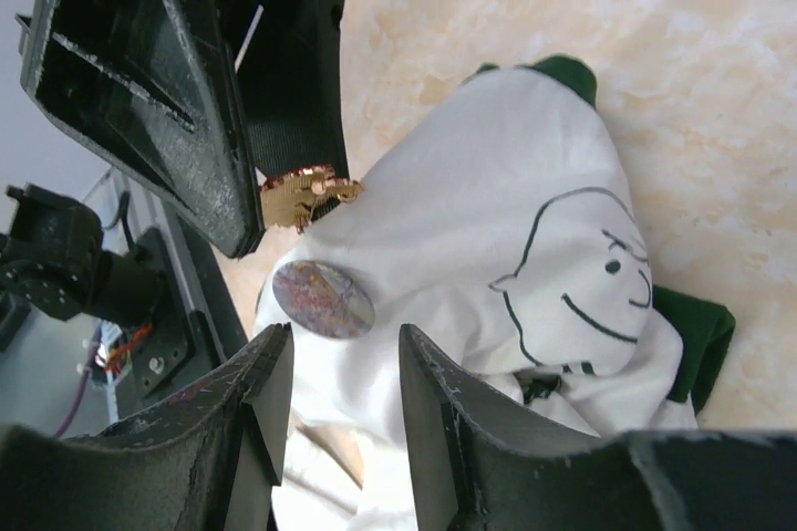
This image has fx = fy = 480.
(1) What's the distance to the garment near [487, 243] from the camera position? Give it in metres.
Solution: Relative to the camera, the garment near [487, 243] sits at a depth of 0.192 metres.
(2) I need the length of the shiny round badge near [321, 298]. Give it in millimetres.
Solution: The maximum extent of the shiny round badge near [321, 298] is roughly 42 millimetres.
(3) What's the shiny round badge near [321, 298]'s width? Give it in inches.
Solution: A gripper closing on the shiny round badge near [321, 298] needs an opening of about 1.0 inches.
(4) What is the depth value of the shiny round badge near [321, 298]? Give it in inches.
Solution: The shiny round badge near [321, 298] sits 7.0 inches from the camera.
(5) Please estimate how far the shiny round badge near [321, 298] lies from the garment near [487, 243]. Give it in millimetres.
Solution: From the shiny round badge near [321, 298] to the garment near [487, 243] it is 70 millimetres.
